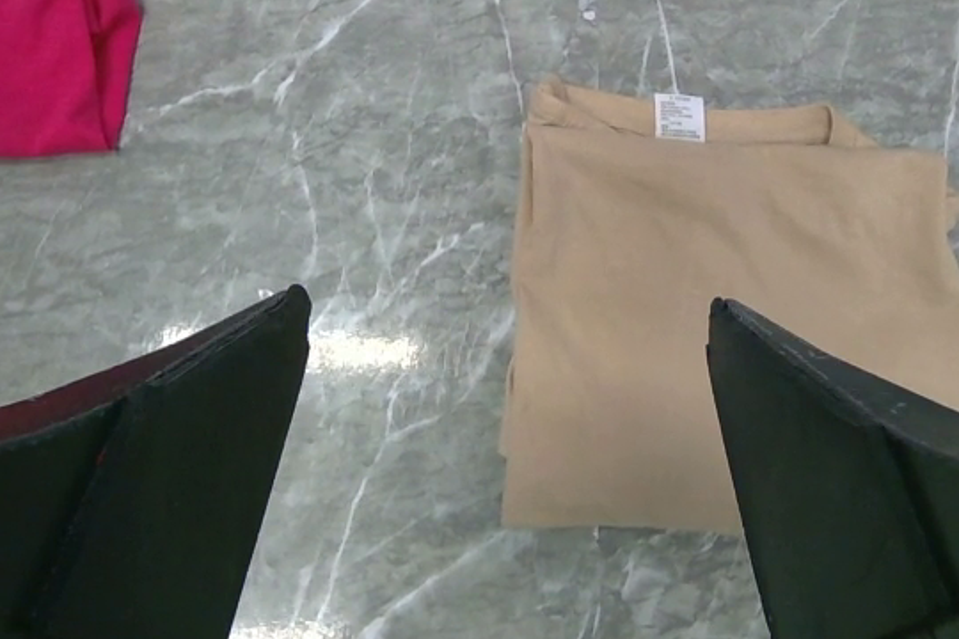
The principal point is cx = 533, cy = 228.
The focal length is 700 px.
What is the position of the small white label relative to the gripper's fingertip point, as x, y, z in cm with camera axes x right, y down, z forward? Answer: (9.4, -8.5, 26.6)
